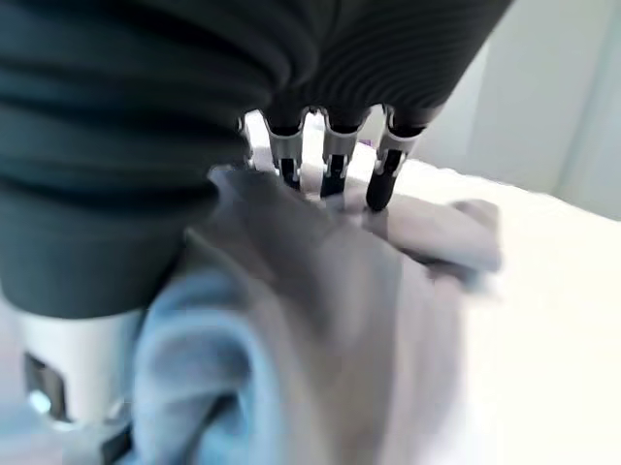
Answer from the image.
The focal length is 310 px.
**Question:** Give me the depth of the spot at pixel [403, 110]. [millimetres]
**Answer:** 96 millimetres

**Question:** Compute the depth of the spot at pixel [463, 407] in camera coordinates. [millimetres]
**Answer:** 100 millimetres

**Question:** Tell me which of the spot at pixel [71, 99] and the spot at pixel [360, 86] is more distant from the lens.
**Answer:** the spot at pixel [360, 86]

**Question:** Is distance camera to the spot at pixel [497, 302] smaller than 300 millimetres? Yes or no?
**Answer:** yes

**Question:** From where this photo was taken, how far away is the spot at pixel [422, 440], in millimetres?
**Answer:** 93 millimetres

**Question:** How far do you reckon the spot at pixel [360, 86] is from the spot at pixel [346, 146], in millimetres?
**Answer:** 54 millimetres

